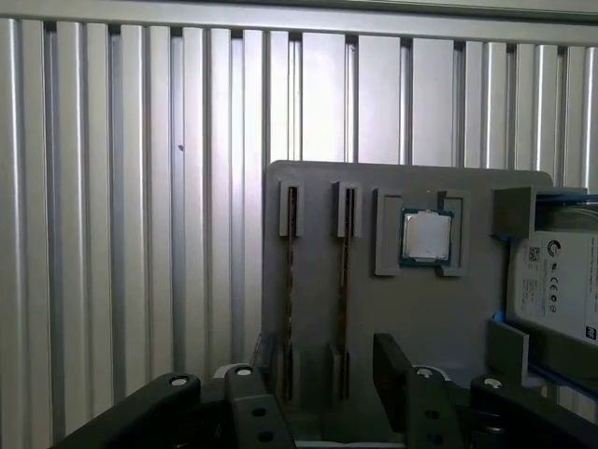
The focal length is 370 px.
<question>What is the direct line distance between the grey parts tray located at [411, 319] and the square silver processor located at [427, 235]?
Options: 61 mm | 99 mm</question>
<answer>61 mm</answer>
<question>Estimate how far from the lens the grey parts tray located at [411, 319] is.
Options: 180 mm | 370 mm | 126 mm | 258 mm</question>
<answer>258 mm</answer>
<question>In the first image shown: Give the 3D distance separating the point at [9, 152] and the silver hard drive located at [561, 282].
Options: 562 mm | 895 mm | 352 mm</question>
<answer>352 mm</answer>
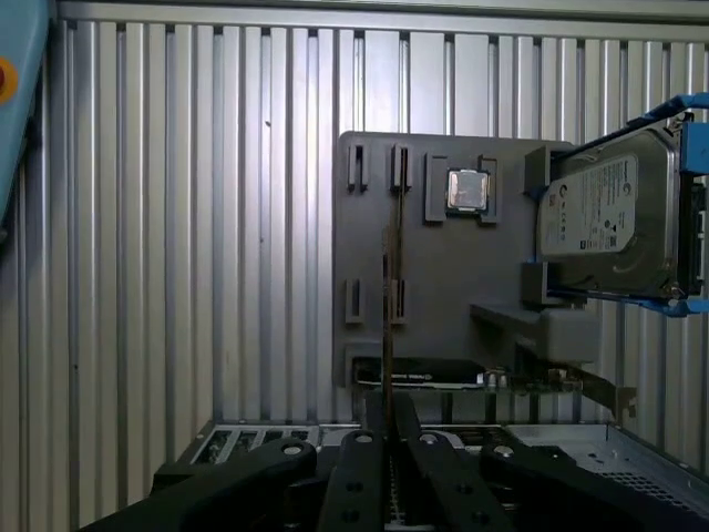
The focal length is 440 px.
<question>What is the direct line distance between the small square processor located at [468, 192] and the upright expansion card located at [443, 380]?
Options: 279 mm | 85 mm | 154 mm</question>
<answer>154 mm</answer>
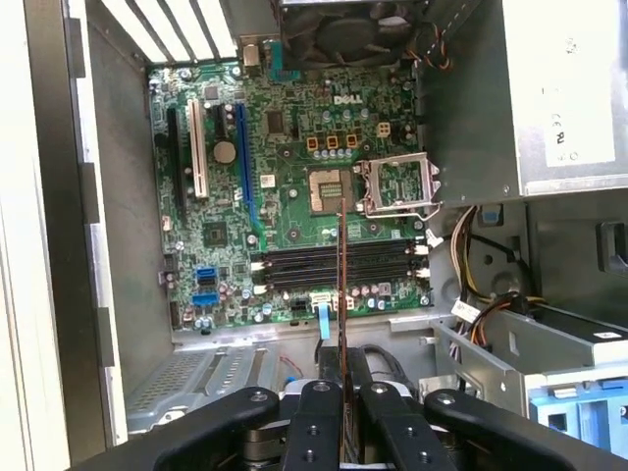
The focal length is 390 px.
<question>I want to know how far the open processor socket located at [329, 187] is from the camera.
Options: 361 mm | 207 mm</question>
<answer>361 mm</answer>
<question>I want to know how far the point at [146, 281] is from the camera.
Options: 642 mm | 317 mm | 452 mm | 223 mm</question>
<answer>317 mm</answer>
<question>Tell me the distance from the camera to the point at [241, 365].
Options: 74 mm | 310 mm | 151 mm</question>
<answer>310 mm</answer>
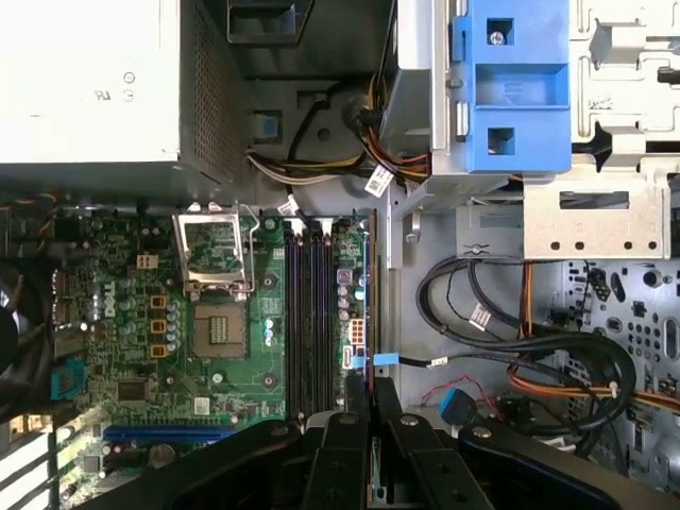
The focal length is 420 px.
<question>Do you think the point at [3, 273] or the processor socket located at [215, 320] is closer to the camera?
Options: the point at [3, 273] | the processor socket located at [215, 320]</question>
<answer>the point at [3, 273]</answer>
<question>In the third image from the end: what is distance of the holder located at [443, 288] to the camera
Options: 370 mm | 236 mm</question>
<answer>370 mm</answer>
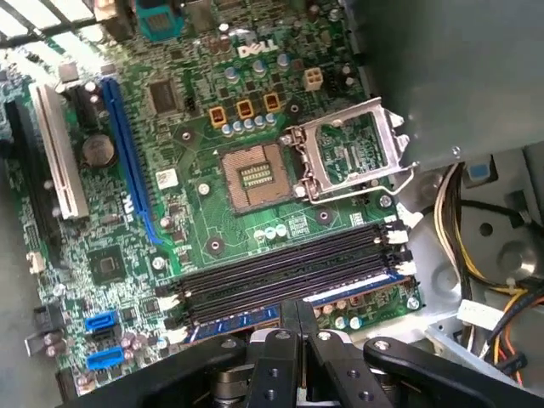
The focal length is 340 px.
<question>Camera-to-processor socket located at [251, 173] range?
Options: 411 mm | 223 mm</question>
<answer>223 mm</answer>
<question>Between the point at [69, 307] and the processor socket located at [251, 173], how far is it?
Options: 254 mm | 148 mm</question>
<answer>148 mm</answer>
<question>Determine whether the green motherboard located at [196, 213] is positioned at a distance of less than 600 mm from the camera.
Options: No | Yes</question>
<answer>Yes</answer>
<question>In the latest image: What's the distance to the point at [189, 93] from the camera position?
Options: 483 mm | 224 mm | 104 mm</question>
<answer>224 mm</answer>
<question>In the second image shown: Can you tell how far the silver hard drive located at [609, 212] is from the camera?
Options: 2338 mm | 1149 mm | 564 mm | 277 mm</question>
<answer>277 mm</answer>
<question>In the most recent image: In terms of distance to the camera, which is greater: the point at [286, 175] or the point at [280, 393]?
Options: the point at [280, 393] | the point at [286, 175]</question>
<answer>the point at [286, 175]</answer>
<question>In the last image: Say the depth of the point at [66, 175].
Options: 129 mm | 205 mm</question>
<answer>205 mm</answer>
